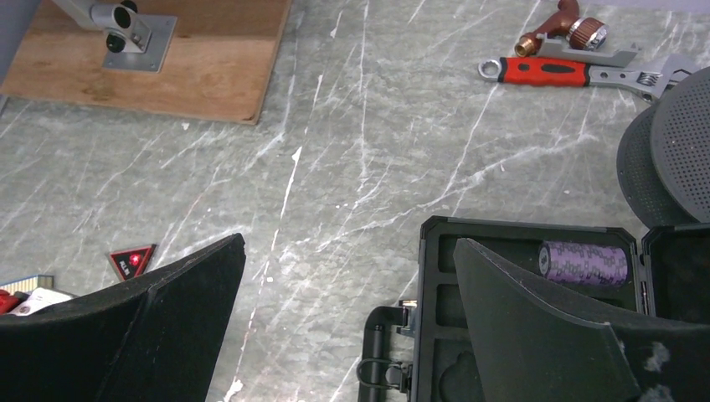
Operator: Exercise: find the lateral displacement from the fingertips to the black case located at 437,377. [millimeters]
Robot: right 79
Operator: Exercise: find the lateral displacement from the fingertips to the red triangle. [millimeters]
Robot: left 298
Operator: how far away is the red triangle from the camera in this shot
[millimeters] Digits only.
Robot: 470
Operator: What is the depth gap between the gripper fingertips and the black case located at 437,377, along the approach direction only in millimeters? Digits only.
Robot: 13
